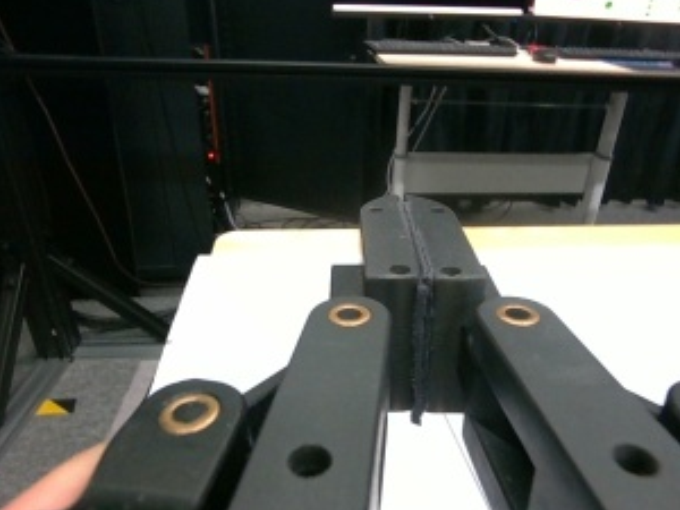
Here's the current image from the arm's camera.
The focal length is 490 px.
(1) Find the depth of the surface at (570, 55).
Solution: About 149 cm.
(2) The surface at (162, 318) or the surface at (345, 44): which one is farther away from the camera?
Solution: The surface at (345, 44).
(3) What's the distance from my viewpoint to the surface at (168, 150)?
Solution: About 143 cm.
